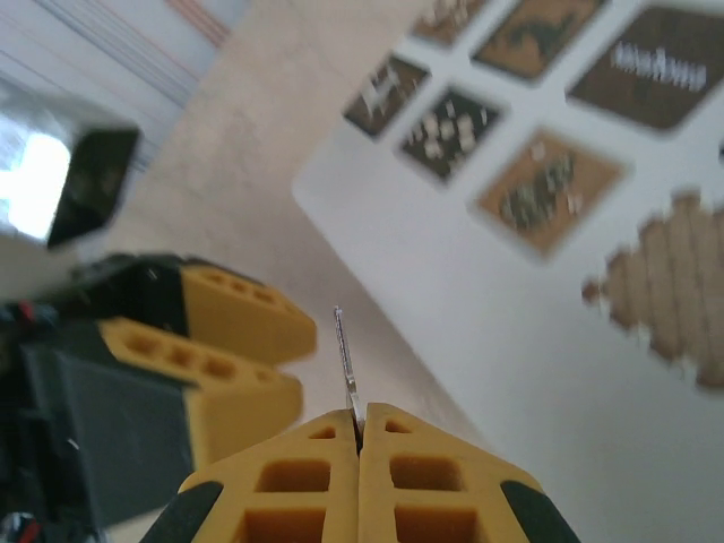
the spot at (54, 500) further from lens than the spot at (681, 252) yes
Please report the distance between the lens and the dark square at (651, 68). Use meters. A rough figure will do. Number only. 0.13
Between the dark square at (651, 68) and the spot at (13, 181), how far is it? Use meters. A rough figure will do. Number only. 0.18
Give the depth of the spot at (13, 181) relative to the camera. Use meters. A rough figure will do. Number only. 0.12
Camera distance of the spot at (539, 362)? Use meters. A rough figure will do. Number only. 0.12
